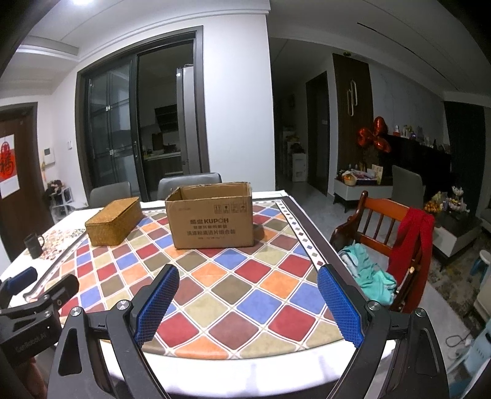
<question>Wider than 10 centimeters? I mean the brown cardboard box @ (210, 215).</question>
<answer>yep</answer>
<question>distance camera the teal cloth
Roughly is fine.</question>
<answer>It's roughly 51 centimeters from the lens.</answer>
